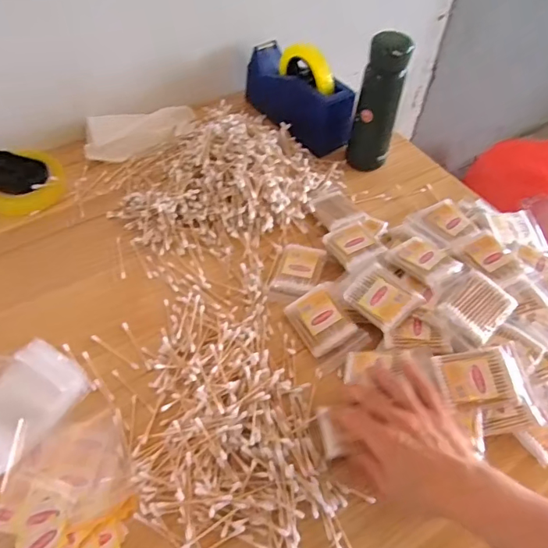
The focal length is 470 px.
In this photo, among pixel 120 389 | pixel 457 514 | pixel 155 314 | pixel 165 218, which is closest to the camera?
pixel 457 514

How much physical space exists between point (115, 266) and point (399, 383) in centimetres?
40.1

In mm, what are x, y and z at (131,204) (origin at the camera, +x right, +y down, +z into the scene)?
(-208, -101, 692)

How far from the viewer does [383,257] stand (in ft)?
1.995

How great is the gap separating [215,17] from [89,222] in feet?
1.399

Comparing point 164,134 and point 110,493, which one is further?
point 164,134

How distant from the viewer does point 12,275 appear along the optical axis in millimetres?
628

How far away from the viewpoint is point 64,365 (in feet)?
1.744

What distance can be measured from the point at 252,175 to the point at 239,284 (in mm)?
161

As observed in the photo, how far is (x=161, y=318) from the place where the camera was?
0.593 metres

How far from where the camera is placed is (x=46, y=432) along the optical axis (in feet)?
1.622

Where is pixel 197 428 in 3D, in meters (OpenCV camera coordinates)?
(-0.077, 0.155, 0.476)

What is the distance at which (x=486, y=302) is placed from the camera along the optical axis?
53.9 cm

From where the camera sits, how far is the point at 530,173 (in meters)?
1.353

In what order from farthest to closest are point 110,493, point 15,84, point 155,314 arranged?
point 15,84, point 155,314, point 110,493

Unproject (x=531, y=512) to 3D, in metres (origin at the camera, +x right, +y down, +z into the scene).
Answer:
(0.198, 0.183, 0.363)

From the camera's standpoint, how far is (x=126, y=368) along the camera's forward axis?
550 millimetres

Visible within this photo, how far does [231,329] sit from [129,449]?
0.547 feet

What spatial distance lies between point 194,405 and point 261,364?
86 mm

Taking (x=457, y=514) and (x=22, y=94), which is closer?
(x=457, y=514)

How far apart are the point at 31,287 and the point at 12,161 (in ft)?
0.770

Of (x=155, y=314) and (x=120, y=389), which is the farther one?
(x=155, y=314)

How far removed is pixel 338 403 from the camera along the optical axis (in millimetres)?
524
